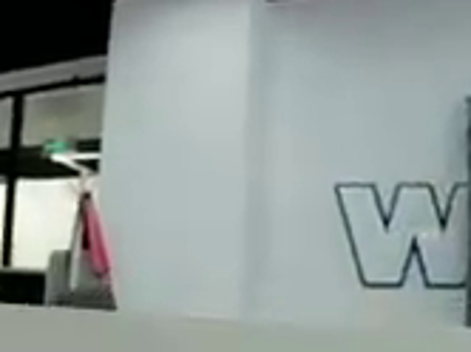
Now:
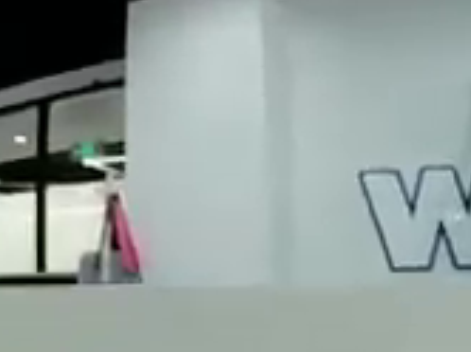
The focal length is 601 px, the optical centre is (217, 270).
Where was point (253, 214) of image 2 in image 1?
[229, 221]
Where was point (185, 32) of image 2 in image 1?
[171, 33]
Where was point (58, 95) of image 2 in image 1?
[35, 87]
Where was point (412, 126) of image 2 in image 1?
[392, 141]
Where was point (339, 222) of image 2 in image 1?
[313, 234]
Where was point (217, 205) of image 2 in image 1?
[192, 210]
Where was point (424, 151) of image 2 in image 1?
[402, 168]
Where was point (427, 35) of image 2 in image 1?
[413, 52]
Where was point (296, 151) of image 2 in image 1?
[274, 160]
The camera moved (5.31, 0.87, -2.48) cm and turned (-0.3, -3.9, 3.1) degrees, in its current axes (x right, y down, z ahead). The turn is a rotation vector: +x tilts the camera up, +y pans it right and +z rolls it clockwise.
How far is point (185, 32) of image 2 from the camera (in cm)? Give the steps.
In image 1: (171, 33)
Lens distortion: too large to triangulate
Estimated depth: about 269.5 cm
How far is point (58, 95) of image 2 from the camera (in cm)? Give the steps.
In image 1: (35, 87)
Lens distortion: too large to triangulate
Estimated depth: about 386.6 cm
